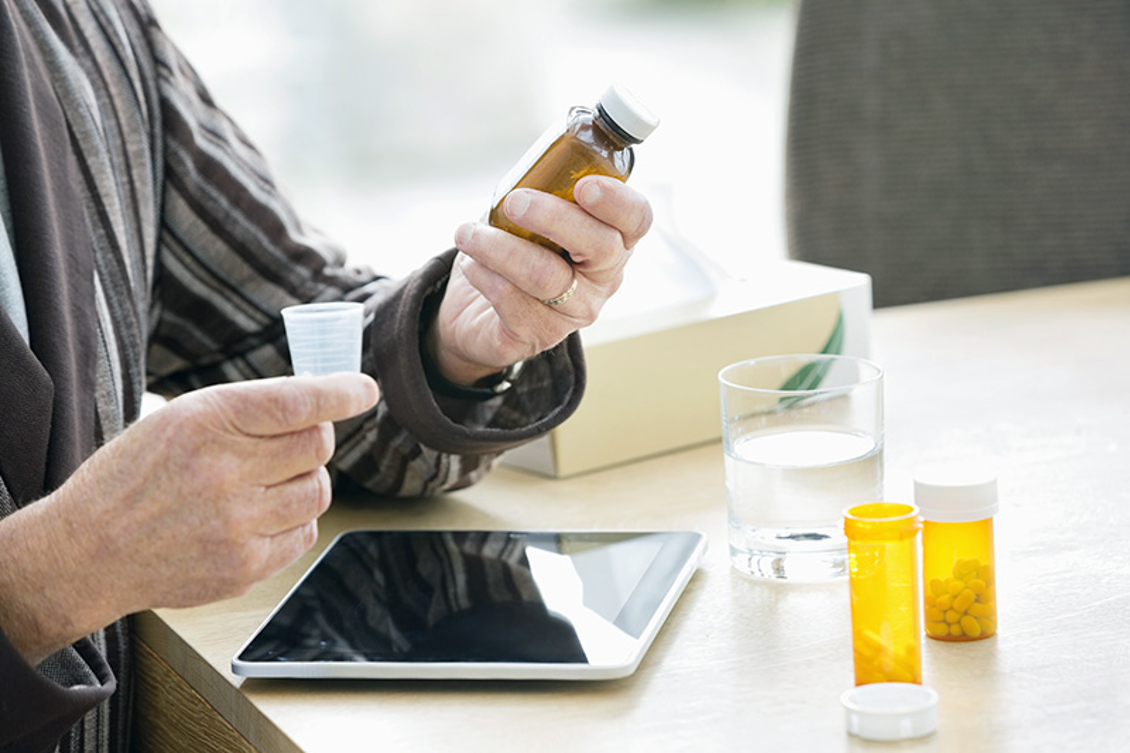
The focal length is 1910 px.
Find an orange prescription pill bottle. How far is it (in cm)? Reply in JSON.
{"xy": [884, 591], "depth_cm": 78.2}
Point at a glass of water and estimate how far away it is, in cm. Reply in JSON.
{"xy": [800, 459], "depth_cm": 91.1}
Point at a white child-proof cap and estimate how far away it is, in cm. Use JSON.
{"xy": [890, 711], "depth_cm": 74.4}
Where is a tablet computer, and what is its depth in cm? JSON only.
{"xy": [478, 606], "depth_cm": 88.8}
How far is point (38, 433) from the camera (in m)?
0.917
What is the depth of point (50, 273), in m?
0.962
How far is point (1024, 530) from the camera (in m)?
0.943
